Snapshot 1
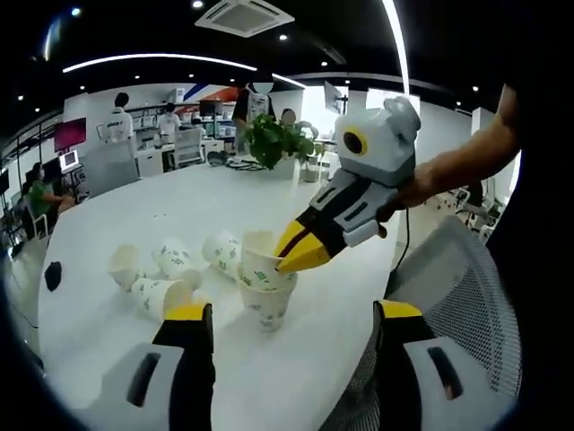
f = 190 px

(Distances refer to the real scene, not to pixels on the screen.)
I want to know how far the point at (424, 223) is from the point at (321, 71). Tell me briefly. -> Best guess: 4.97 meters.
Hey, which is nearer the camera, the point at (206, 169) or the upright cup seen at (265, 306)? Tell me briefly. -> The upright cup seen at (265, 306) is closer.
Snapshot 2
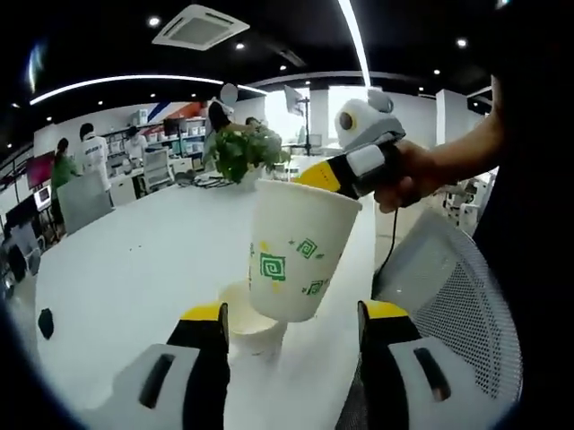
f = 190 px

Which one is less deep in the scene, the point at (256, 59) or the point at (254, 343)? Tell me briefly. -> That's the point at (254, 343).
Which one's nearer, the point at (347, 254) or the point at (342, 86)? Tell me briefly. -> The point at (347, 254) sits closer.
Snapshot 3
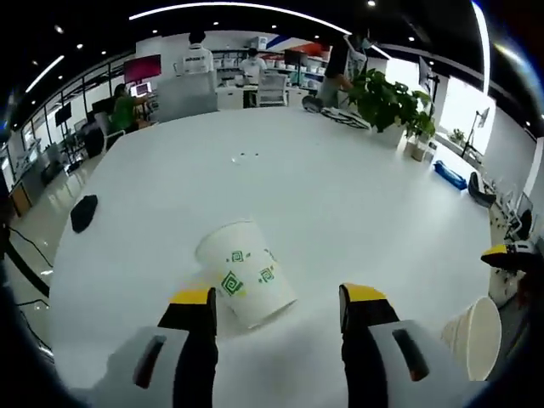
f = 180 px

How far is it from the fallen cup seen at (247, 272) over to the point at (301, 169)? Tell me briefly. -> I get 0.29 meters.
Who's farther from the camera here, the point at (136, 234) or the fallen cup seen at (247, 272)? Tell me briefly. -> My answer is the point at (136, 234).
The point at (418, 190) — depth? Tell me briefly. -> About 0.36 meters.
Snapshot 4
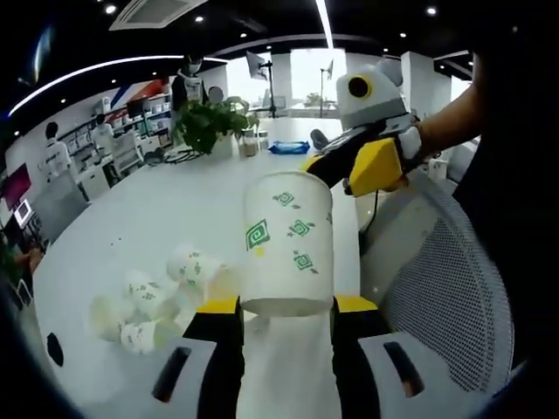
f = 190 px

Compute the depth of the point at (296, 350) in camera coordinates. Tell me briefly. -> That's 0.19 meters.
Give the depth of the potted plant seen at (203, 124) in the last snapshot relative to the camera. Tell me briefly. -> Estimated at 0.62 meters.
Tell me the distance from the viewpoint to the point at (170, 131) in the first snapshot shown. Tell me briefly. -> It's 3.09 meters away.
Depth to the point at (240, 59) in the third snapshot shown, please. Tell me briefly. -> About 3.77 meters from the camera.
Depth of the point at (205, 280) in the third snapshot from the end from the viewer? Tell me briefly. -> It's about 0.34 meters away.
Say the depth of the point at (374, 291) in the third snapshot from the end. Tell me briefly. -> I'd estimate 0.33 meters.
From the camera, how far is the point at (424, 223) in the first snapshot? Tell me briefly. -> Roughly 2.36 meters from the viewpoint.
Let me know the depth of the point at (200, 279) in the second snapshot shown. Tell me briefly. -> Its depth is about 0.34 meters.
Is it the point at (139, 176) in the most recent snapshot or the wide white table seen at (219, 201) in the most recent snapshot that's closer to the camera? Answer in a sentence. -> Pretty sure it's the wide white table seen at (219, 201) in the most recent snapshot.
